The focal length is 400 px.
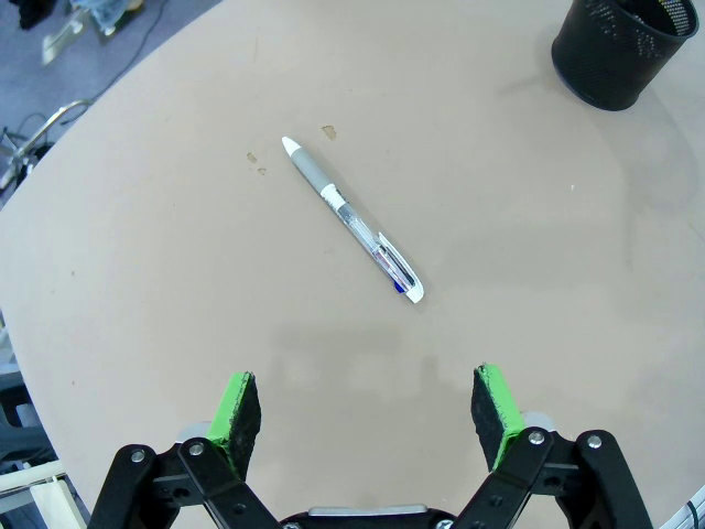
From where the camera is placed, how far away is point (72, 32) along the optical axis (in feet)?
4.886

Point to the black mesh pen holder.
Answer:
[624,47]

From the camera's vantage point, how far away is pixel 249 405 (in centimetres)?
12.7

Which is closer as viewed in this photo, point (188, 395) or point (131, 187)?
point (188, 395)

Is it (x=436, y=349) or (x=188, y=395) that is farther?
(x=188, y=395)

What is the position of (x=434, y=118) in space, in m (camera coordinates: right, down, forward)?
(0.056, -0.103, 0.253)

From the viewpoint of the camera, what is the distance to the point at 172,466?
0.092 meters

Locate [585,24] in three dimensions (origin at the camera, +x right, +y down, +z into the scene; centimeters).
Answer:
(14.1, -14.8, 17.9)

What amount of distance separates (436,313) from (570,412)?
11.1cm

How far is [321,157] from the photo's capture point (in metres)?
0.262

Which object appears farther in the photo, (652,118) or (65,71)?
(65,71)

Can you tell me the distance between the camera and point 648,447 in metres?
0.205

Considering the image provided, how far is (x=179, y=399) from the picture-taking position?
0.258 metres

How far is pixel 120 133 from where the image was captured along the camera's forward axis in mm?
292

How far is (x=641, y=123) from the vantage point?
0.755ft

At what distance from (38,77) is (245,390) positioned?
7.879 feet

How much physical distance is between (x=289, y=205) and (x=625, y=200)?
232mm

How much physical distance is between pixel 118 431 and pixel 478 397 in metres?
0.280
